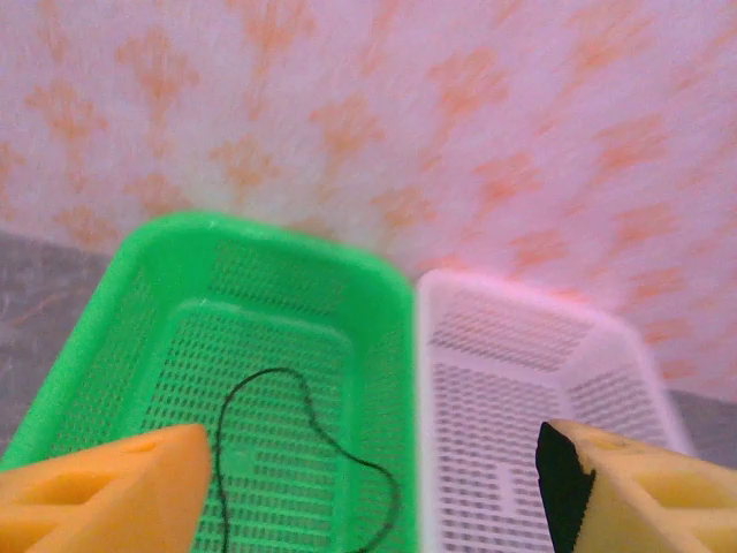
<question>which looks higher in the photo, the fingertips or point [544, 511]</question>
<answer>the fingertips</answer>
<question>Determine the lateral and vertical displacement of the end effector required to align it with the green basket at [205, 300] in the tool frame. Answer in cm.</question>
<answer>left by 16.7 cm and down by 15.0 cm</answer>
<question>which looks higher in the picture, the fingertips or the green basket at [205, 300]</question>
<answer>the green basket at [205, 300]</answer>
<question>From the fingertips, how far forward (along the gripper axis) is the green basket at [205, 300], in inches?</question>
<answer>about 13.2 in</answer>
